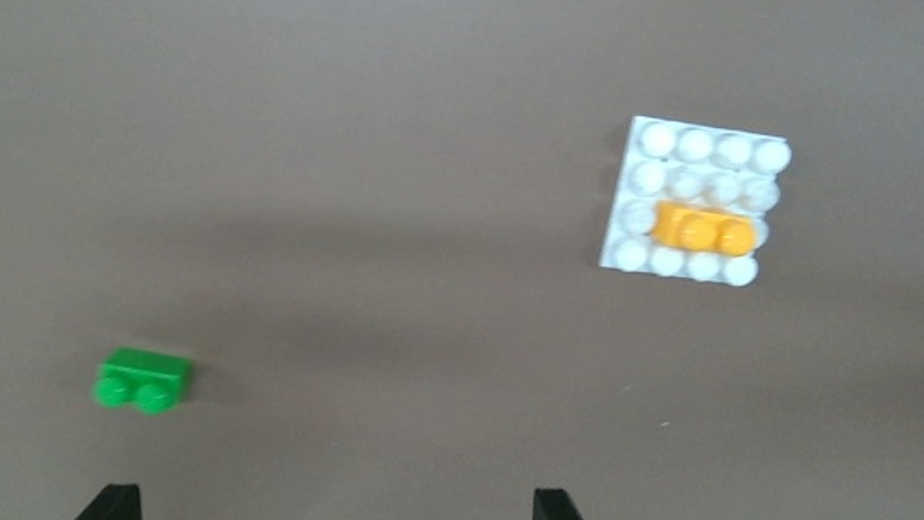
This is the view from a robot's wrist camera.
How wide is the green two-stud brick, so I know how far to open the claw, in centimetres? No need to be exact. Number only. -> 7
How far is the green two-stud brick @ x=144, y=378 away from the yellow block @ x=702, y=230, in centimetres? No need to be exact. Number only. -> 47
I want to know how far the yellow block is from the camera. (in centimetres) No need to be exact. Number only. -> 53
